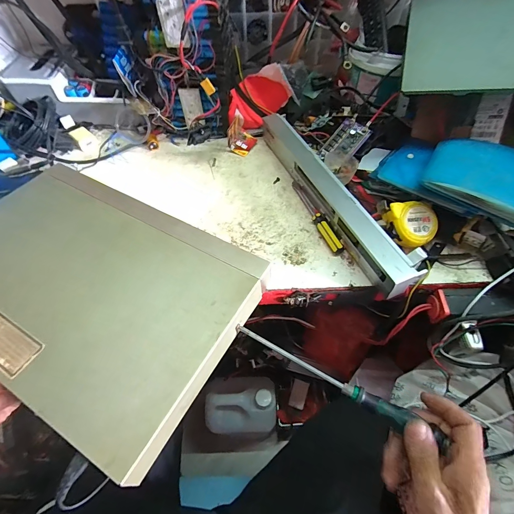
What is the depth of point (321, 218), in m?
0.491
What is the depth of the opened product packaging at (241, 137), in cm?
60.4
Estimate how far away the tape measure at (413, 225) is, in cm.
45.0
